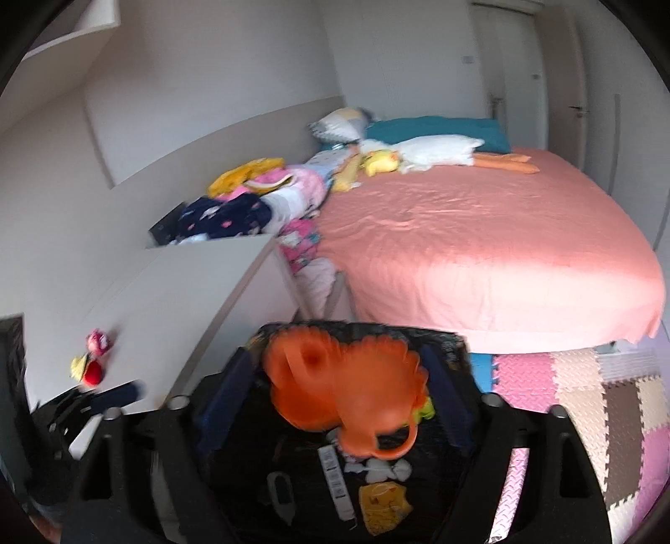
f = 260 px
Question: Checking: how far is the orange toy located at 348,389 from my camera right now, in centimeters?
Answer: ~9.1 cm

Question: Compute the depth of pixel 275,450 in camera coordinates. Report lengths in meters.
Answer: ~0.398 m

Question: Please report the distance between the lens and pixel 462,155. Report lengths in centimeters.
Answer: ~120.9 cm

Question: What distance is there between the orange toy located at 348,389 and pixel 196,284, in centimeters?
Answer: ~37.5 cm

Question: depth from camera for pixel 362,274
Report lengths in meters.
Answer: ~0.816 m

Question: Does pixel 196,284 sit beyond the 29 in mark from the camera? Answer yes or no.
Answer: no

